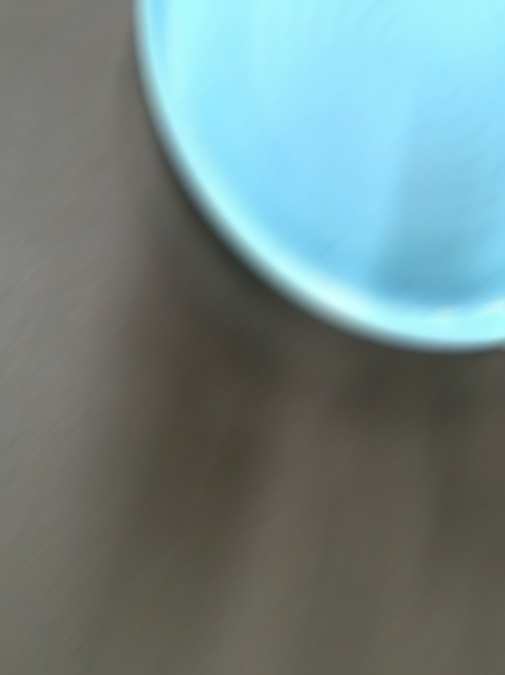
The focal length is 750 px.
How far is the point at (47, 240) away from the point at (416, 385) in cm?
Roughly 11.6 cm.
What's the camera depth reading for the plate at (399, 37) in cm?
The depth is 22.7 cm.
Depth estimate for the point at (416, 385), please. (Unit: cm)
Close to 22.9 cm.
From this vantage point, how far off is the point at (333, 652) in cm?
Its depth is about 22.1 cm.
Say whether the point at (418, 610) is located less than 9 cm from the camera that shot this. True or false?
False
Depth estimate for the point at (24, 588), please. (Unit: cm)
The point at (24, 588) sits about 20.1 cm away.
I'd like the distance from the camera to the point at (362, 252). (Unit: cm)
Its depth is about 22.2 cm.
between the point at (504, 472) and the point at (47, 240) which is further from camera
It would be the point at (504, 472).
